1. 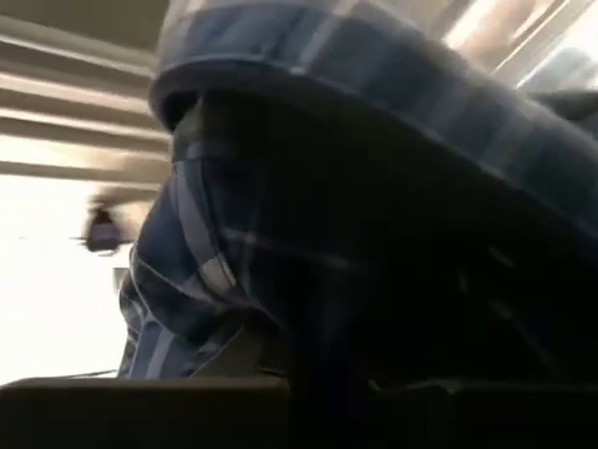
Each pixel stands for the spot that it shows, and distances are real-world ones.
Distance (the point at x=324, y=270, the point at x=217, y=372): 1.3 inches
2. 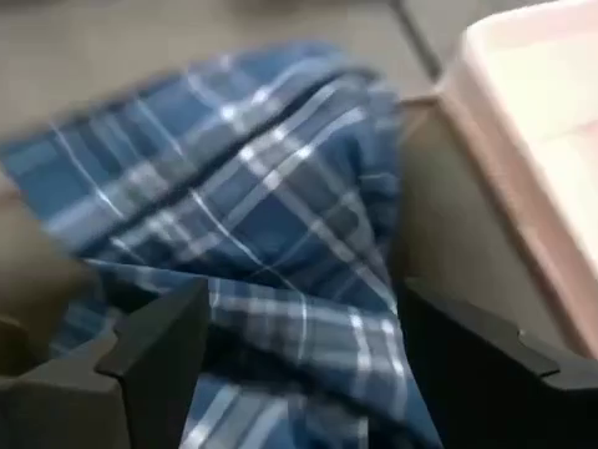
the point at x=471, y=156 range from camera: 7.9 inches
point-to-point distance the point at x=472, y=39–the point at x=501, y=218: 3.3 inches
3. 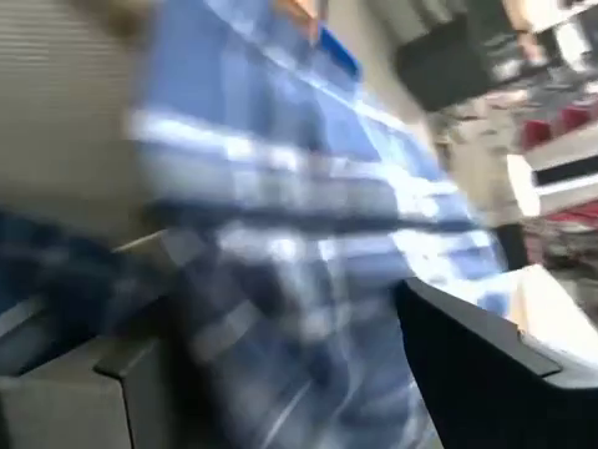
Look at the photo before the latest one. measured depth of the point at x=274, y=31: 17.9 inches
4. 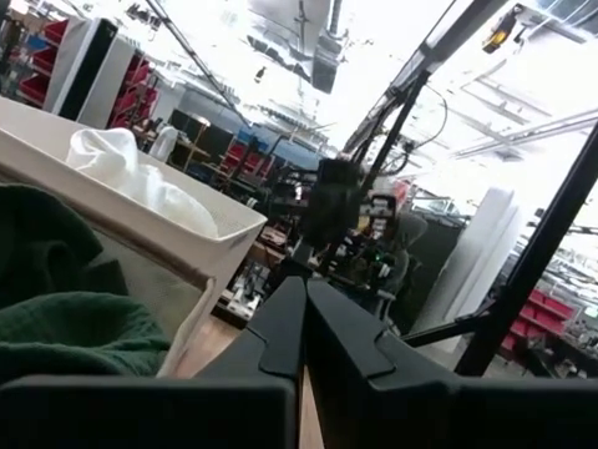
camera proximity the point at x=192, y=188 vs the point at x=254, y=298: the point at x=192, y=188
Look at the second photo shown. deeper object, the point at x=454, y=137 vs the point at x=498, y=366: the point at x=454, y=137
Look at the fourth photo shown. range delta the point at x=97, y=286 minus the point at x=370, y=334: 6.3 inches
